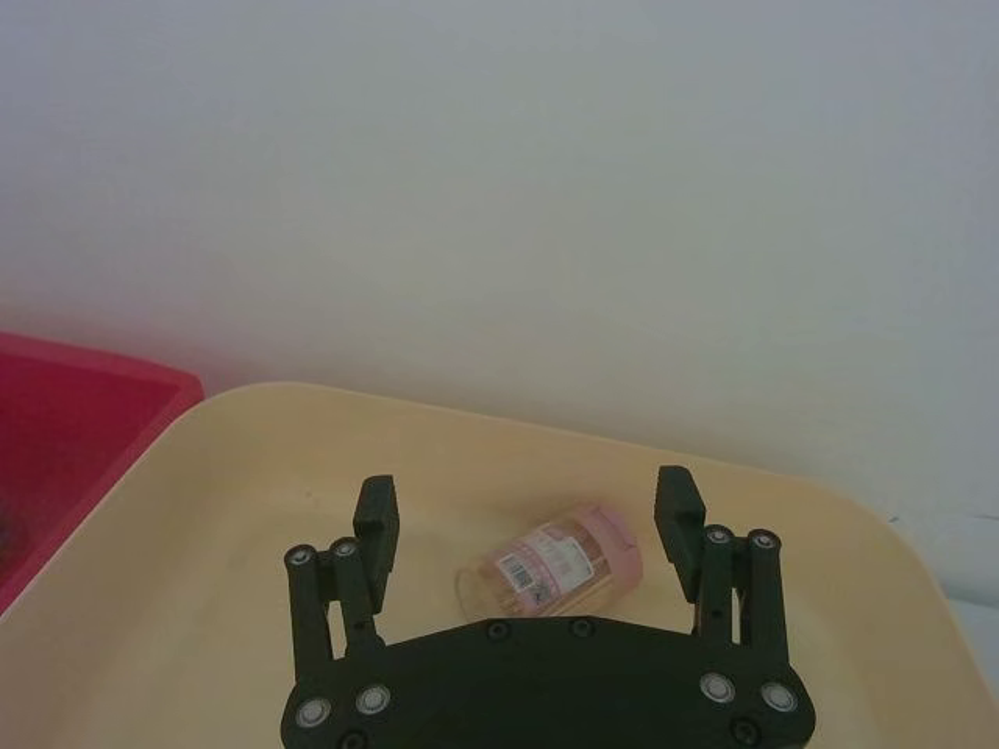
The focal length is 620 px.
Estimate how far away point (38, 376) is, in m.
0.313
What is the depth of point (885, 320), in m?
0.271
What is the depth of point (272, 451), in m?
0.326
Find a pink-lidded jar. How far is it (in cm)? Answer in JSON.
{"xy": [578, 562], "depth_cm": 28.9}
